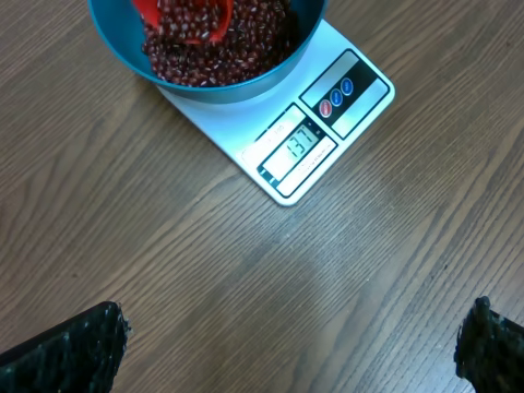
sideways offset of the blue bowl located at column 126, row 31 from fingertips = 0.131 m left.
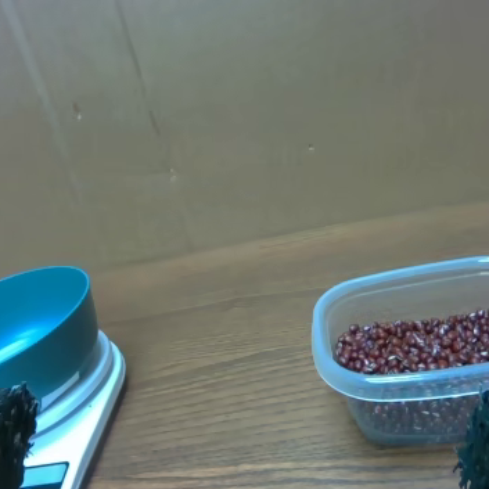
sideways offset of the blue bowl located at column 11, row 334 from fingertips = 0.239 m left.
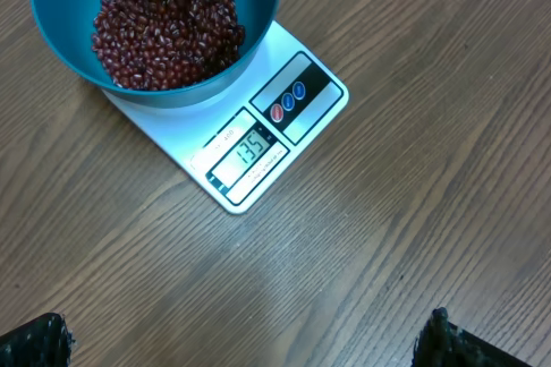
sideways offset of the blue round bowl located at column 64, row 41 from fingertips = 0.128 m left.
